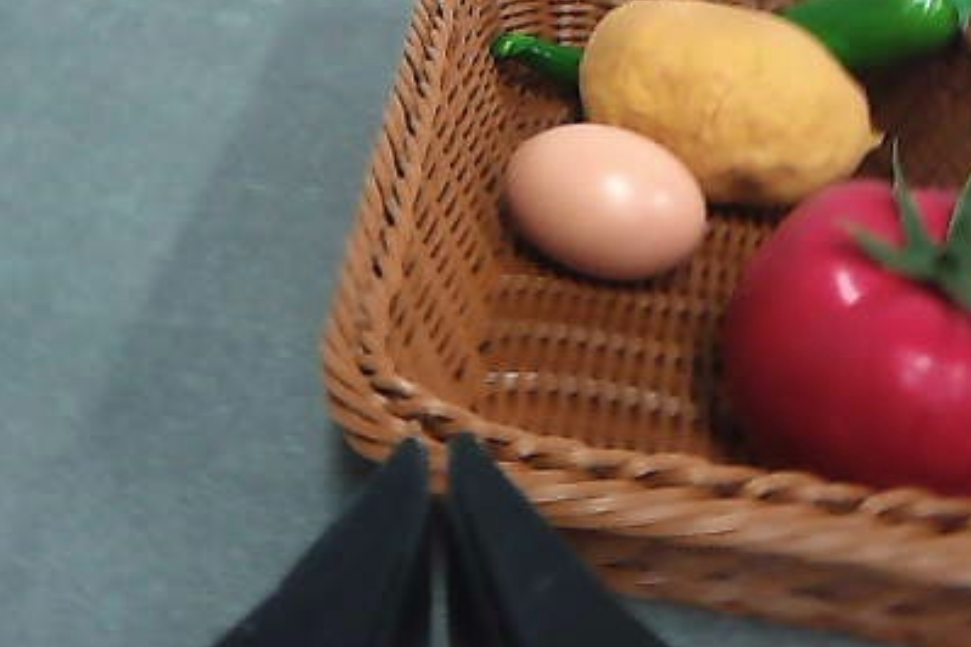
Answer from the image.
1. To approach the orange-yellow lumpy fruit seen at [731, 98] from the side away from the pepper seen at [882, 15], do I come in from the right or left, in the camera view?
left
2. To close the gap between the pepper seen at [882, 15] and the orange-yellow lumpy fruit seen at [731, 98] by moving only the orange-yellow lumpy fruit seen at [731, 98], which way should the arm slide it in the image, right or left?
right
